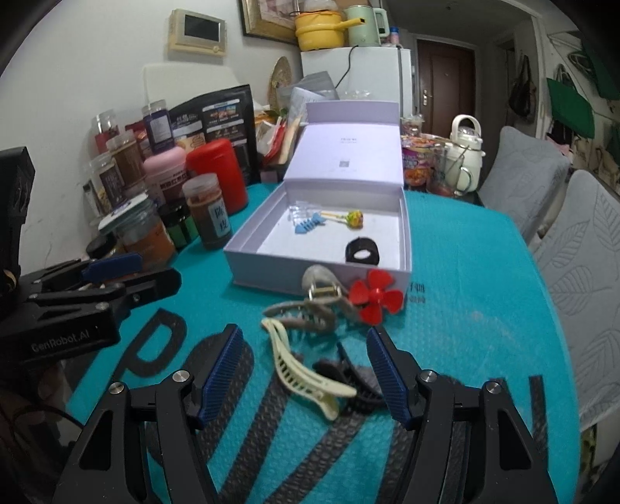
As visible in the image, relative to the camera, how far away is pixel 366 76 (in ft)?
2.58

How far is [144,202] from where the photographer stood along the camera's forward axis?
11.68 inches

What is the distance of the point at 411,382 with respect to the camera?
0.236ft

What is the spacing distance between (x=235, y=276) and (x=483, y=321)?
323mm

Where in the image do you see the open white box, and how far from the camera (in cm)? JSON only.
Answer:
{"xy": [247, 255], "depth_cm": 27.6}

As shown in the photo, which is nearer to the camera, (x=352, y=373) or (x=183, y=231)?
(x=352, y=373)

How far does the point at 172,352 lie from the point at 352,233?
1.025 ft

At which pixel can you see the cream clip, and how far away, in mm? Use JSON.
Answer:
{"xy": [298, 372], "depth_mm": 192}

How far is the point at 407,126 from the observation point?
2.304 feet

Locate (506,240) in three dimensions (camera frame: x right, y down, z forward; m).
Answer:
(0.358, -0.042, 0.311)

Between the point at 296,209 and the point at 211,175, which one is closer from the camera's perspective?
the point at 211,175

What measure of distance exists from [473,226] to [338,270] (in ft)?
0.99

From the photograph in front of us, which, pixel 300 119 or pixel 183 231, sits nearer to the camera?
pixel 183 231

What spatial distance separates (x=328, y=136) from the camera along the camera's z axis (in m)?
0.48

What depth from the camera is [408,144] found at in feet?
1.54

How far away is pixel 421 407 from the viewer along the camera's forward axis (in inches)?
2.50

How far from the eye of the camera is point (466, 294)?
256mm

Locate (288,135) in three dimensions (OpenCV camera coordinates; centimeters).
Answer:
(-3.8, -30.5, 50.4)

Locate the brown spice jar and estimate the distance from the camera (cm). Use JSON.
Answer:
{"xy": [208, 211], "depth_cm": 34.1}

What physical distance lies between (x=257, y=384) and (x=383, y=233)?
0.939 ft
